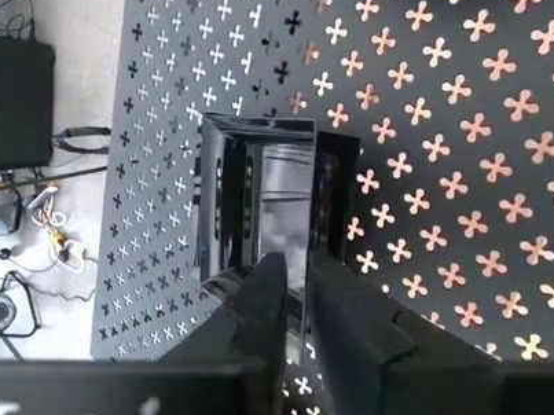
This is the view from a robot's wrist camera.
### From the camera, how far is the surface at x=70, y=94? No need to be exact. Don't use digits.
One hundred ninety-six centimetres.

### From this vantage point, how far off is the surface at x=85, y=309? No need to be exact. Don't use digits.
Two hundred twenty centimetres.

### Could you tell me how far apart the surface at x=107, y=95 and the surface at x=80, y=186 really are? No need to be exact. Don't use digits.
Fifty centimetres.

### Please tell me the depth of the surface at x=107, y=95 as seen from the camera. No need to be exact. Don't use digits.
One hundred eighty centimetres.

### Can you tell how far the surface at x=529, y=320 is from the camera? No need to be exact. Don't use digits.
Eleven centimetres.

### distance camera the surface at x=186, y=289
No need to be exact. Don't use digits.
Twenty centimetres.

